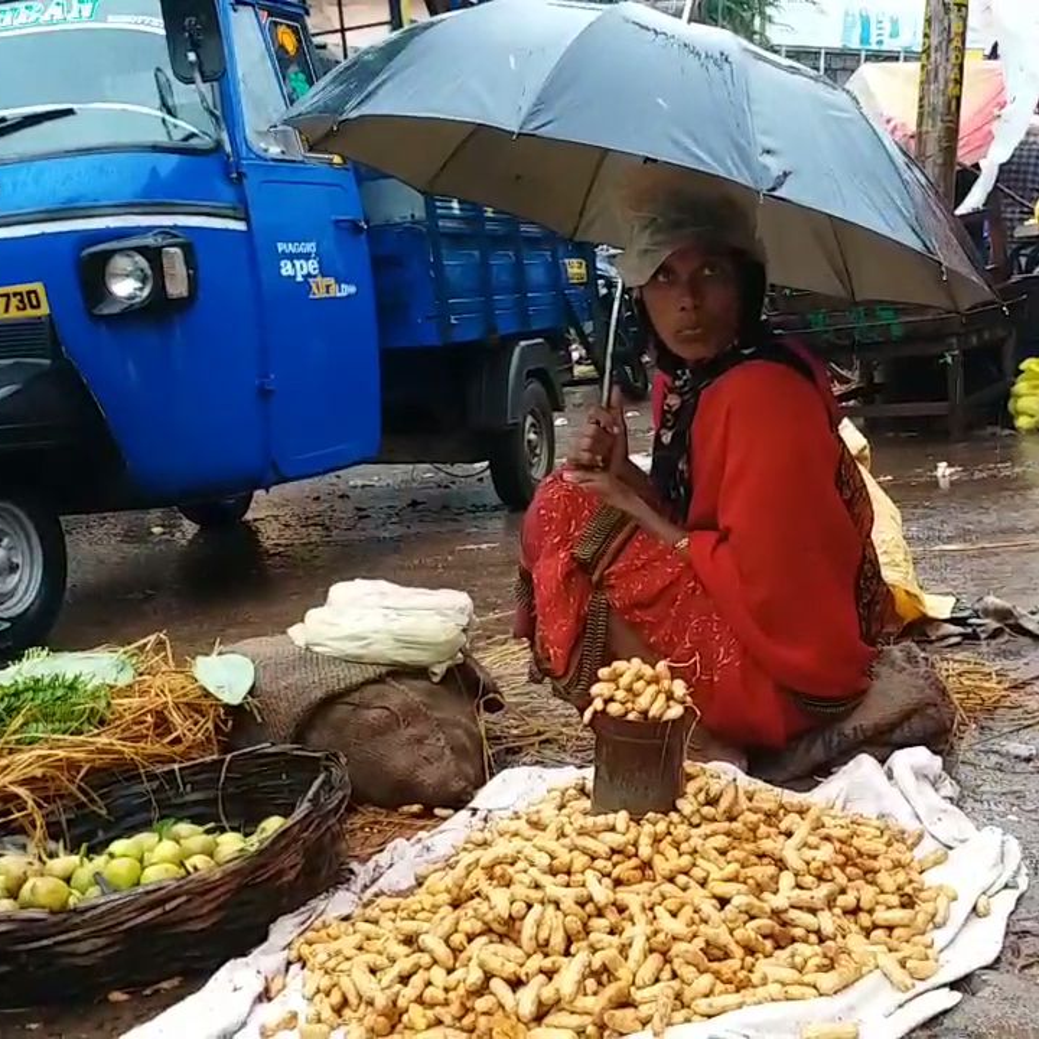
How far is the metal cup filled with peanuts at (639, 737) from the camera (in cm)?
278.5
